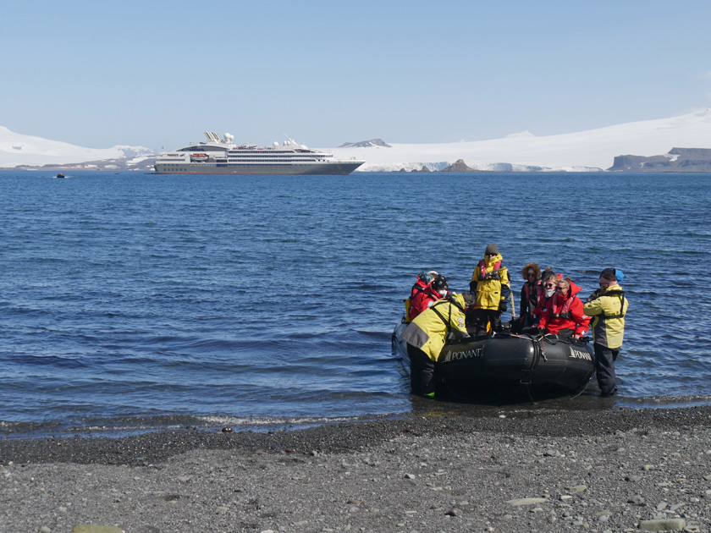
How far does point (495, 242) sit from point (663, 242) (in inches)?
287

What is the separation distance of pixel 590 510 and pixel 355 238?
26798 mm

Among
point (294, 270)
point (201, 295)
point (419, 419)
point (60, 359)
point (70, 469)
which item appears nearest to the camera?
point (70, 469)

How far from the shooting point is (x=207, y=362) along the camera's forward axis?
11.7 metres

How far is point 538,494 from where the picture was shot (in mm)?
5809

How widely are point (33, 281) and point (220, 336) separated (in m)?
9.39

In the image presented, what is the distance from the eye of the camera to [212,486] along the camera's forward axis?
6.15 metres

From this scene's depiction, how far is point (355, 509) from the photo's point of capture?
18.3 feet

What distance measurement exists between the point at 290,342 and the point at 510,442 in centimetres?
642

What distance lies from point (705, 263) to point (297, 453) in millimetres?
20669

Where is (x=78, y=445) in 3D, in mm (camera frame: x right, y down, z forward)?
(-3121, 2015, 7512)

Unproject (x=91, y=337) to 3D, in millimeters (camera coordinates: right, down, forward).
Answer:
(-5233, 1403, 13242)

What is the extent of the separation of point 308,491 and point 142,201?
5878cm

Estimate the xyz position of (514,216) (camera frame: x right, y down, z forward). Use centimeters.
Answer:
(1067, -338, 4484)

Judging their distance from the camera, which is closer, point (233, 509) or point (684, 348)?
point (233, 509)

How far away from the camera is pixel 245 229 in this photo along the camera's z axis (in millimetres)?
36250

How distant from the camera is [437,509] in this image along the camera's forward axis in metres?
5.55

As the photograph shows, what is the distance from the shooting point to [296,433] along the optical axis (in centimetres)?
794

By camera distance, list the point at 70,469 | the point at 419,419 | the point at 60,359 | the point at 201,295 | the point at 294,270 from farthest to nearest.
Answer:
the point at 294,270 → the point at 201,295 → the point at 60,359 → the point at 419,419 → the point at 70,469

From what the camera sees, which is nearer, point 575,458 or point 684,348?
point 575,458

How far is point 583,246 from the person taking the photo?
2847 centimetres

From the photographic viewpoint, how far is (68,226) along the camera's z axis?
36969 mm

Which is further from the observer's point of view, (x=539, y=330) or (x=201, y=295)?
(x=201, y=295)
